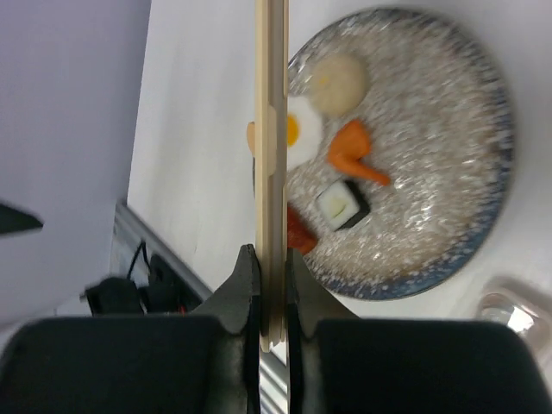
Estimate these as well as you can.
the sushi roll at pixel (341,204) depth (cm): 32.7
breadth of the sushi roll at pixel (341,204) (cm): 4.3
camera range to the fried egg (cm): 36.7
